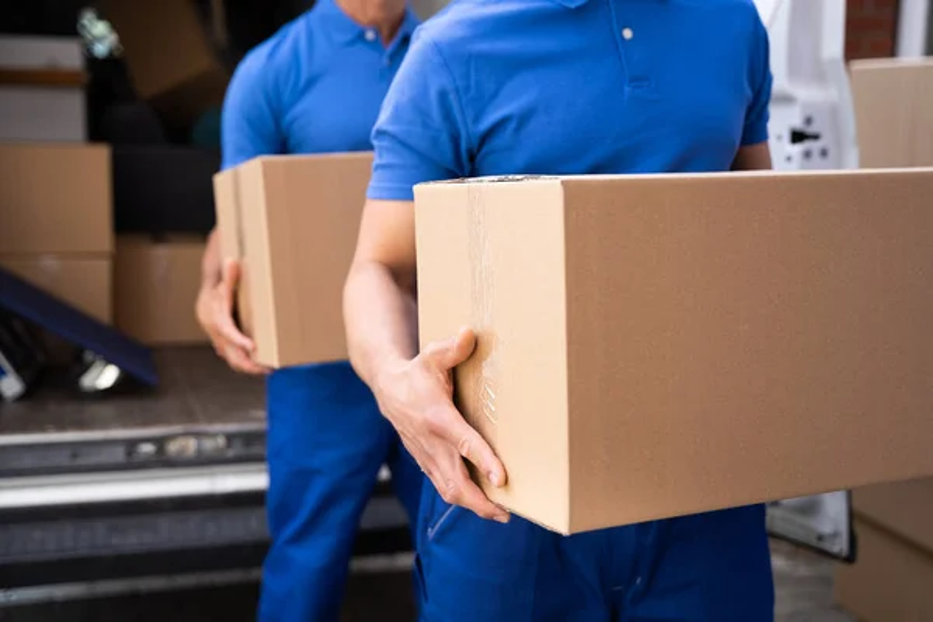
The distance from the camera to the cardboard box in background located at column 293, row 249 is 2.63 m.
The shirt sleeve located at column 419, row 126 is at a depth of 2.00 m.
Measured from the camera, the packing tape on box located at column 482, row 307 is 1.79 m away.
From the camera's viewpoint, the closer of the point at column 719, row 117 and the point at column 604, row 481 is the point at column 604, row 481.
